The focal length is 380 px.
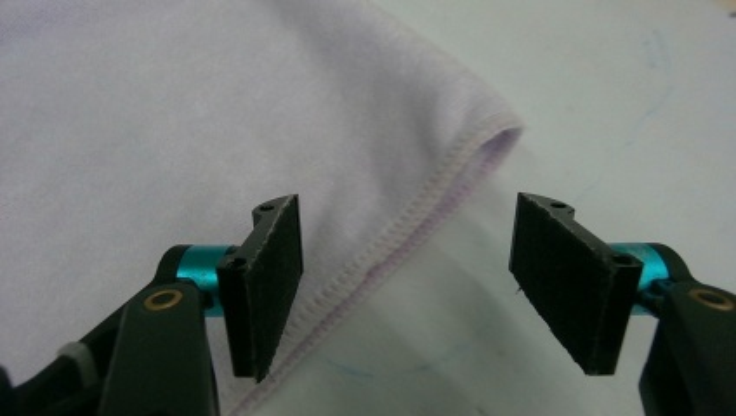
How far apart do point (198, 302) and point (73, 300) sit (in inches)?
3.24

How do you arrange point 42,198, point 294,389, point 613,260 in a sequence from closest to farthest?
1. point 613,260
2. point 294,389
3. point 42,198

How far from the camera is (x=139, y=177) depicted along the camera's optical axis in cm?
13.5

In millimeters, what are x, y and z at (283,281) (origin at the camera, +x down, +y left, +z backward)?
(16, 18, -83)

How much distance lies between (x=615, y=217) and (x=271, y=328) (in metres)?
0.11

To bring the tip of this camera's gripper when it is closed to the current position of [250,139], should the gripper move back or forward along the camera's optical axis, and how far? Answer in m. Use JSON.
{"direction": "forward", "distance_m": 0.028}

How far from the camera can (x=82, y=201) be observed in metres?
0.13

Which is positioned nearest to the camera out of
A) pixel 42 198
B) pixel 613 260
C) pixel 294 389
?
pixel 613 260

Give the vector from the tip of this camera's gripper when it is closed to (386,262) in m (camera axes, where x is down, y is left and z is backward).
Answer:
(0.011, 0.003, -0.006)

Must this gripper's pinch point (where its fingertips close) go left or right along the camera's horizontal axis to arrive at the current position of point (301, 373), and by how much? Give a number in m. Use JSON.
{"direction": "left", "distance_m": 0.028}

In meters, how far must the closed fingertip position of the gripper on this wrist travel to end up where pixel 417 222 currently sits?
0.01

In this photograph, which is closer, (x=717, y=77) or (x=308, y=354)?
(x=308, y=354)

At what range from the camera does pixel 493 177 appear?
13.1 cm

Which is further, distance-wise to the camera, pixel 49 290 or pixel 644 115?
pixel 644 115

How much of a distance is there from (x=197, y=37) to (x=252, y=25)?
0.080 ft

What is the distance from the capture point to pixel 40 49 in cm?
16.2

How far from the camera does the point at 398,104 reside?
4.95 inches

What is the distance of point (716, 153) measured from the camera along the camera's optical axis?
13.2 cm

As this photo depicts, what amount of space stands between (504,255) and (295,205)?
68 mm

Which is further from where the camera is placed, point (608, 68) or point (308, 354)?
point (608, 68)

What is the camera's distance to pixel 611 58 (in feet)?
0.49

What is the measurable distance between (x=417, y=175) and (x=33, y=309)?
0.12m

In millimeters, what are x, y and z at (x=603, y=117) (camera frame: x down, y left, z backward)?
(-34, -88, -140)

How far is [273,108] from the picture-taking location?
0.479 ft

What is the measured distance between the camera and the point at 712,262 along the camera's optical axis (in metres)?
0.12

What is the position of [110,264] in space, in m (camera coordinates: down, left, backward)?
(0.018, 0.083, -0.121)
